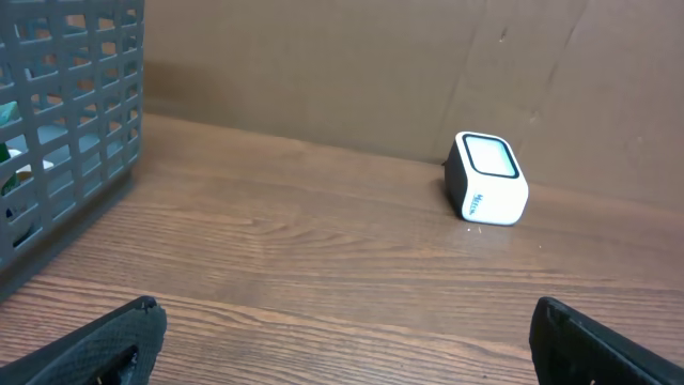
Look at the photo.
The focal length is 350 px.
### Lateral shift needed to align the end effector with the basket at 70,39?
[A] right by 8.0 inches [B] left by 8.0 inches
B

### Tell me whether the hand should shift up or down, as the wrist camera sees it, to point at the basket at 70,39.
[A] up [B] down
A

### Would the basket at 70,39 remain out ahead of the end effector after it moves 5 inches forward?
[A] No [B] Yes
B

